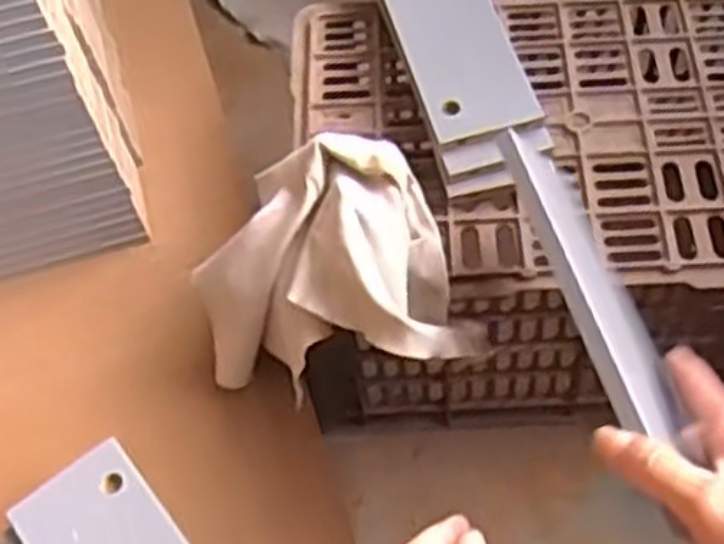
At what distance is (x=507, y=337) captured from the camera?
31.59 inches

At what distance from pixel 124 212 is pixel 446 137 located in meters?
0.275

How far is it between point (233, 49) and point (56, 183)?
1.324 ft

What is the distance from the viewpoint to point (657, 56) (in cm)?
80.9

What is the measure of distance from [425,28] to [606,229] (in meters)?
0.211

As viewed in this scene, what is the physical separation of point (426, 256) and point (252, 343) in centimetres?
15.8

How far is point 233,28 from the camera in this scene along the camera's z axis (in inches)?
45.79

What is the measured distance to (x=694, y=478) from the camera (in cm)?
48.6

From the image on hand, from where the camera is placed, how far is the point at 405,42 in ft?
2.550

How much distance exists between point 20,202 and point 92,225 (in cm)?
5.9

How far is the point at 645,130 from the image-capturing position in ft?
2.523

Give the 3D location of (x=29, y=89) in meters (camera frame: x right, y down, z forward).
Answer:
(-0.226, -0.124, 0.706)

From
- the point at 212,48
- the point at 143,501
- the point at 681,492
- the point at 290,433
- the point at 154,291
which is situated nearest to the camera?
the point at 681,492

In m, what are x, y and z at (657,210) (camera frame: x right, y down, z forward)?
(0.219, -0.045, 0.737)

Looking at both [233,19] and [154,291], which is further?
[233,19]

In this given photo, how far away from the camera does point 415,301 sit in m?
0.674

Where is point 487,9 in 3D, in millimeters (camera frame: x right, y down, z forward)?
(99, -208, 788)

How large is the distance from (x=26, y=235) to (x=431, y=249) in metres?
0.350

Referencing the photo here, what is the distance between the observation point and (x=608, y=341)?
558mm

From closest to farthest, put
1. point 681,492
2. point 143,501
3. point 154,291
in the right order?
point 681,492 → point 143,501 → point 154,291

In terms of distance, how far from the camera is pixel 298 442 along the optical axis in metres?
0.762

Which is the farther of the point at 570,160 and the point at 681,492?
the point at 570,160

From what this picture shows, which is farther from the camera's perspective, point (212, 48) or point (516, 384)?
point (212, 48)
